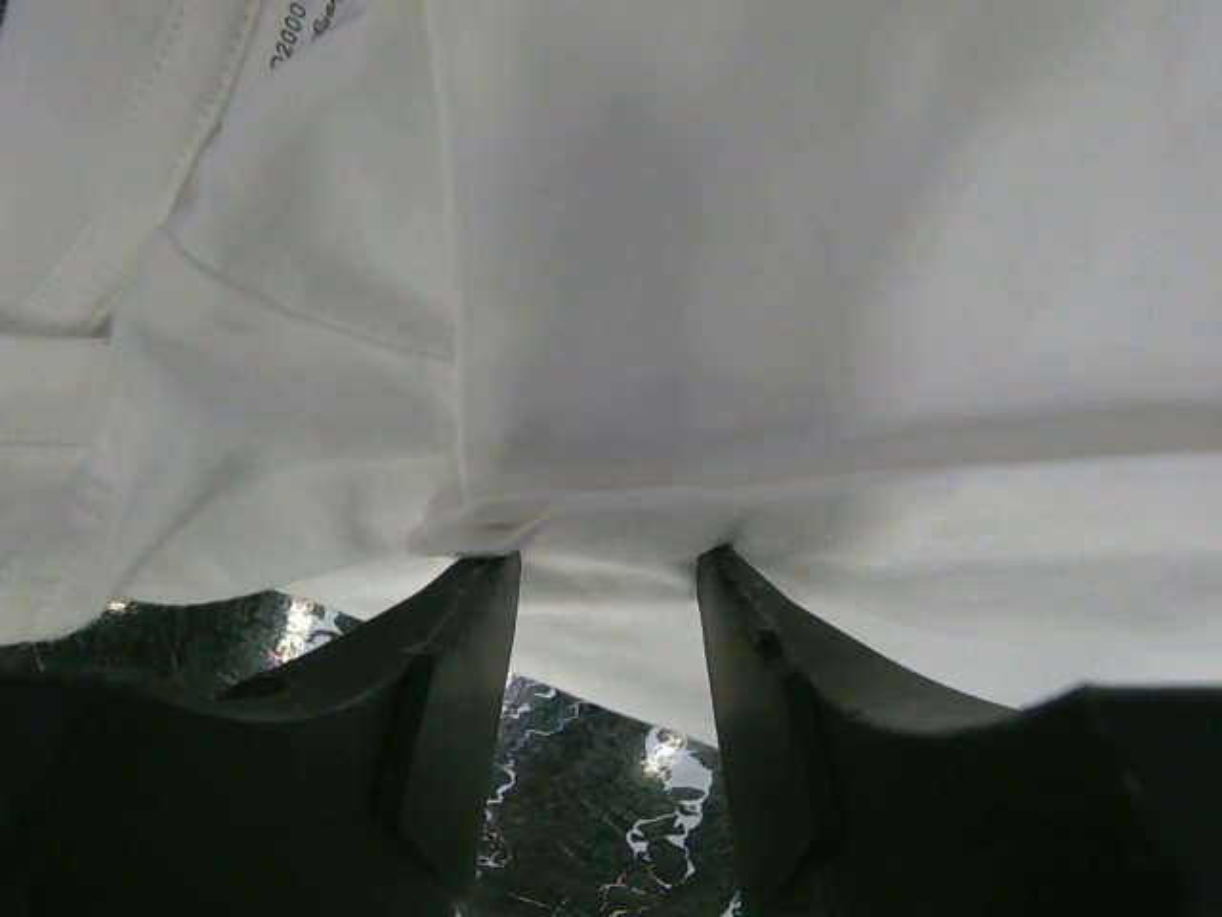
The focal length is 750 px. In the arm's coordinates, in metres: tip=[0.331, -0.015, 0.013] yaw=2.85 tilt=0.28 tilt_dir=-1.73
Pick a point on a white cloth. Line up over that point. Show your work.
White cloth: pixel (604, 287)
Where the gripper would land: (604, 562)
Gap right in the image ≈ -0.001 m
Gap up in the image ≈ 0.058 m
Image right, in the arm's axes = (cos(yaw), sin(yaw)) = (cos(2.85), sin(2.85)) = (-0.958, 0.287)
Image up, in the arm's axes = (-sin(yaw), cos(yaw)) = (-0.287, -0.958)
Move = gap right * image right + gap up * image up = -0.001 * (-0.958, 0.287) + 0.058 * (-0.287, -0.958) = (-0.016, -0.056) m
Target = tip + move = (0.331, -0.015) + (-0.016, -0.056) = (0.315, -0.071) m
Length of the move = sqrt((-0.016)^2 + (-0.056)^2) = 0.058 m
Lined up to begin with (within 0.02 m)? 0.058 >= 0.02, so no
